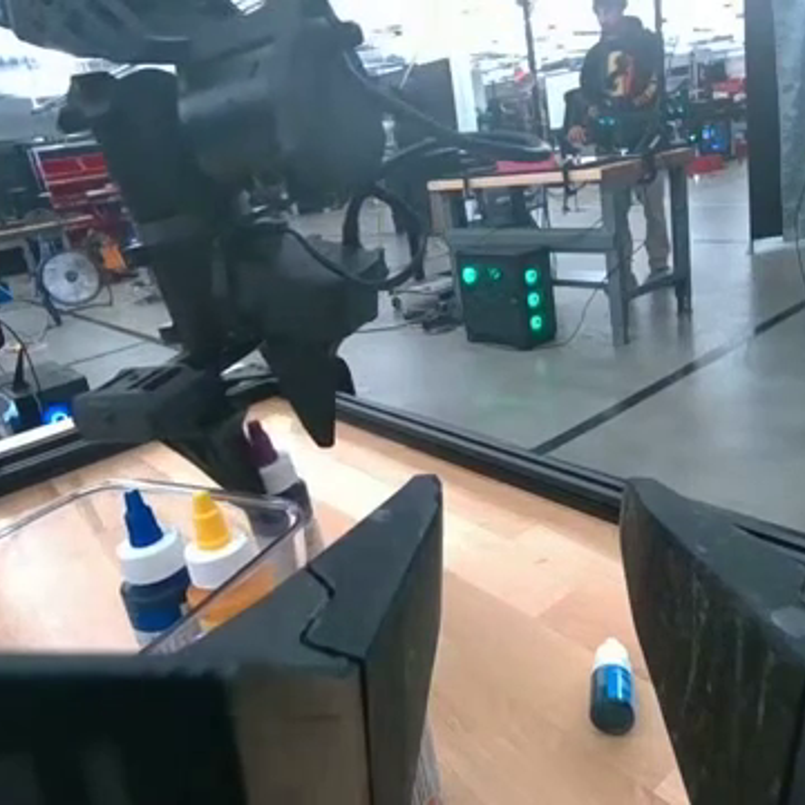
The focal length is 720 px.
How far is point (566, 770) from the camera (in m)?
0.286
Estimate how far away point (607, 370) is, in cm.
310.8
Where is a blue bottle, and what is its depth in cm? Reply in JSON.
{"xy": [609, 685], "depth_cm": 30.8}
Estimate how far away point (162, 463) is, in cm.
67.4
